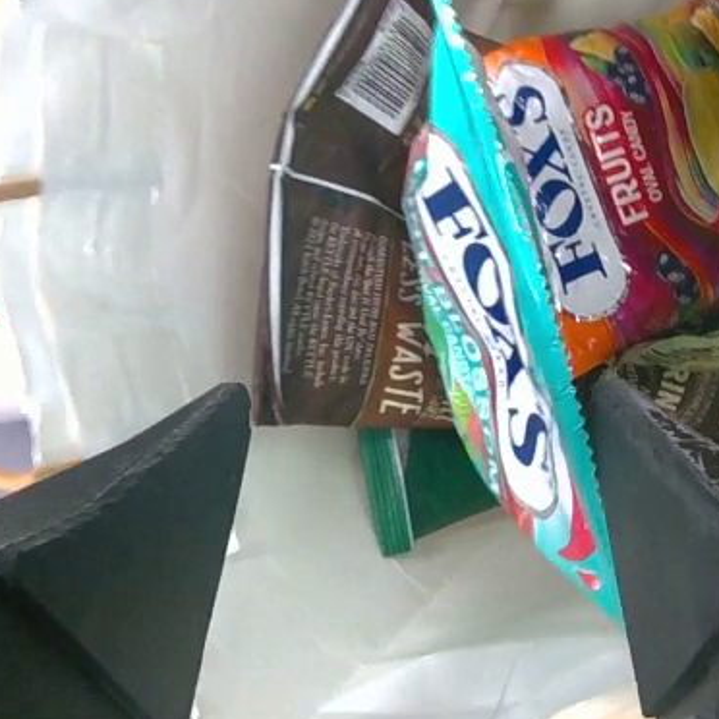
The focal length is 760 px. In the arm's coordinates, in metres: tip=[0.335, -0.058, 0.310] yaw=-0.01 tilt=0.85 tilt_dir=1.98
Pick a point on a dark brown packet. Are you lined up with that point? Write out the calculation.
Dark brown packet: at (346, 362)
Going straight down, the gripper lands at: (570, 328)
Offset right in the picture: about -0.069 m
Offset up in the picture: about -0.013 m
Picture right, in the arm's axes = (cos(yaw), sin(yaw)) = (cos(-0.01), sin(-0.01)) = (1.000, -0.010)
Picture up, in the arm's axes = (-sin(yaw), cos(yaw)) = (0.010, 1.000)
Move = offset right * picture right + offset up * picture up = -0.069 * (1.000, -0.010) + (-0.013) * (0.010, 1.000) = (-0.069, -0.012) m
Goal = tip + move = (0.335, -0.058) + (-0.069, -0.012) = (0.266, -0.070) m
Length of the move = sqrt((-0.069)^2 + (-0.012)^2) = 0.070 m
Lined up (within 0.02 m)? 0.070 >= 0.02, so no
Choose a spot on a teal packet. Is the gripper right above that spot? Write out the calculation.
Teal packet: at (424, 488)
Going straight down, the gripper lands at: (570, 328)
Offset right in the picture: about -0.055 m
Offset up in the picture: about -0.064 m
Picture right, in the arm's axes = (cos(yaw), sin(yaw)) = (cos(-0.01), sin(-0.01)) = (1.000, -0.010)
Picture up, in the arm's axes = (-sin(yaw), cos(yaw)) = (0.010, 1.000)
Move = offset right * picture right + offset up * picture up = -0.055 * (1.000, -0.010) + (-0.064) * (0.010, 1.000) = (-0.056, -0.063) m
Goal = tip + move = (0.335, -0.058) + (-0.056, -0.063) = (0.279, -0.121) m
Length of the move = sqrt((-0.056)^2 + (-0.063)^2) = 0.084 m
Lined up (within 0.02 m)? 0.084 >= 0.02, so no
